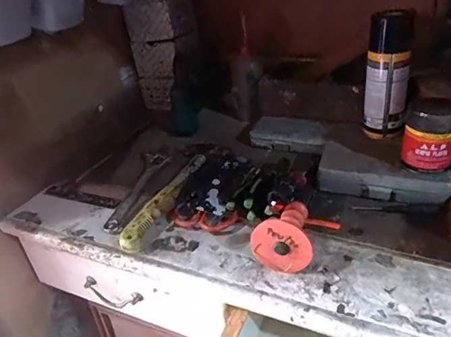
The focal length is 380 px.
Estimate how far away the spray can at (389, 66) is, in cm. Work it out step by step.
Opposite edges: (394, 9), (380, 138)
Real size across the line of sight ≈ 21.3 cm
Size in pixels = √((394 - 380)² + (138 - 9)²) = 130 px
Depth = focal length · real size / size in pixels = 380 · 21.3 / 130 = 62.3 cm
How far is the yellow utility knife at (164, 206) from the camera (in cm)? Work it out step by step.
Opposite edges: (197, 154), (123, 251)
Real size across the line of sight ≈ 20.0 cm
Size in pixels = √((197 - 123)² + (251 - 154)²) = 122 px
Depth = focal length · real size / size in pixels = 380 · 20.0 / 122 = 62.3 cm
